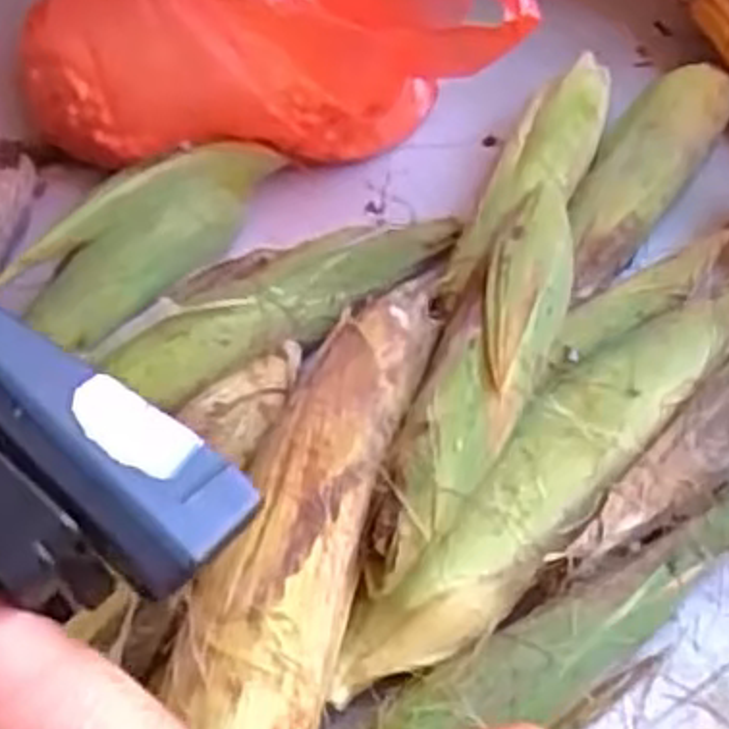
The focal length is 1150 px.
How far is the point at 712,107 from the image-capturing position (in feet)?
1.951

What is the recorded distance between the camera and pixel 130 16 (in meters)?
0.563

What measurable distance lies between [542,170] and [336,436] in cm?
20.2

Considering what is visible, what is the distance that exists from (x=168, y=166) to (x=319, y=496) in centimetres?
21.5

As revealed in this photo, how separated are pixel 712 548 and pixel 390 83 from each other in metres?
0.288

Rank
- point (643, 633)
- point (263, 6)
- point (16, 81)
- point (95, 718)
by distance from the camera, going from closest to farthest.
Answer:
point (95, 718) → point (643, 633) → point (263, 6) → point (16, 81)

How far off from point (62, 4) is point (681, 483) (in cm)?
37.2

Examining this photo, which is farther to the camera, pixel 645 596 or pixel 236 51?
pixel 236 51

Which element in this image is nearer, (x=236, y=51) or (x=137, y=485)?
(x=137, y=485)

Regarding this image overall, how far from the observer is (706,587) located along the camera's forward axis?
47.9 cm

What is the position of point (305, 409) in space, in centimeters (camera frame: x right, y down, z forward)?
(-2.2, 1.7, 45.2)

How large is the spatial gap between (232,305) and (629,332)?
0.179 metres

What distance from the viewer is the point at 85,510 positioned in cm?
22.6

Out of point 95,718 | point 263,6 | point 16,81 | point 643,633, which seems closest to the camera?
point 95,718

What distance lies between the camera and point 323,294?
21.13 inches

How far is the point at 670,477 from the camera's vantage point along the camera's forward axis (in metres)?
0.459

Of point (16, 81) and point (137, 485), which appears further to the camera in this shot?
point (16, 81)

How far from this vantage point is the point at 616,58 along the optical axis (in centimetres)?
68.2

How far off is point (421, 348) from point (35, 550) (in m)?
0.293

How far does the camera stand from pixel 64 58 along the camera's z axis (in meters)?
0.611

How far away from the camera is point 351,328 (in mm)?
494

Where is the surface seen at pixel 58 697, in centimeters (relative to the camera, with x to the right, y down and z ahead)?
(-5.3, 5.9, 21.2)

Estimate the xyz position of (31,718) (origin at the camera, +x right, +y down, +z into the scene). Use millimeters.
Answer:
(-56, 61, 208)
